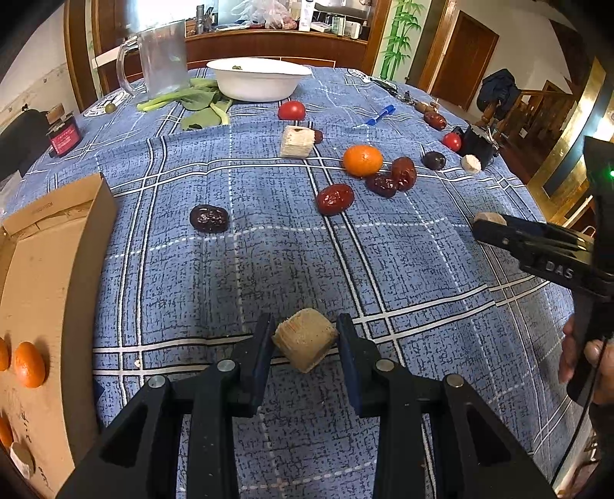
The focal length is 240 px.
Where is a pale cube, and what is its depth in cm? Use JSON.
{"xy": [296, 142], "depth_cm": 18.7}
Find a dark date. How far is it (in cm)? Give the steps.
Location: (208, 219)
Edges: (206, 233), (212, 205)
Size in pixels = sqrt((212 - 206)**2 + (233 - 205)**2) = 29 px
True size ~ 1.9 cm
Distance from the camera = focal length * true size / size in pixels = 240 * 1.9 / 29 = 15.7 cm
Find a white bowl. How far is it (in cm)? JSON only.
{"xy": [259, 79], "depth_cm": 22.4}
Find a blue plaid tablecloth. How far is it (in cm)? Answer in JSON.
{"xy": [269, 261], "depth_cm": 14.7}
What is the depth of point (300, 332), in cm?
9.9
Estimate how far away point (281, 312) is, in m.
0.131
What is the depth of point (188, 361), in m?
0.108
